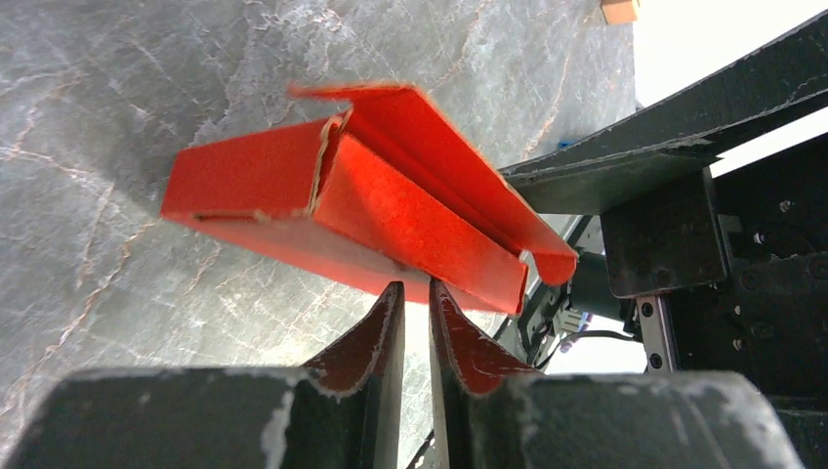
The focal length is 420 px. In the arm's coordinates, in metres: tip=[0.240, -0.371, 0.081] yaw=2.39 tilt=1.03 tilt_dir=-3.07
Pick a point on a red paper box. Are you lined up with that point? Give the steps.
Red paper box: pixel (360, 194)
Going straight down, the gripper lands at: (358, 272)
Offset right in the picture ≈ -0.036 m
Offset up in the picture ≈ 0.037 m
Picture right, in the arm's axes = (cos(yaw), sin(yaw)) = (cos(2.39), sin(2.39)) = (-0.731, 0.683)
Picture up, in the arm's axes = (-sin(yaw), cos(yaw)) = (-0.683, -0.731)
Move = offset right × picture right + offset up × picture up = -0.036 × (-0.731, 0.683) + 0.037 × (-0.683, -0.731) = (0.001, -0.052) m
Target = tip + move = (0.240, -0.371) + (0.001, -0.052) = (0.241, -0.423) m
Distance to move = √(0.001² + (-0.052)²) = 0.052 m
Lined up (within 0.02 m)? 0.052 ≥ 0.02, so no
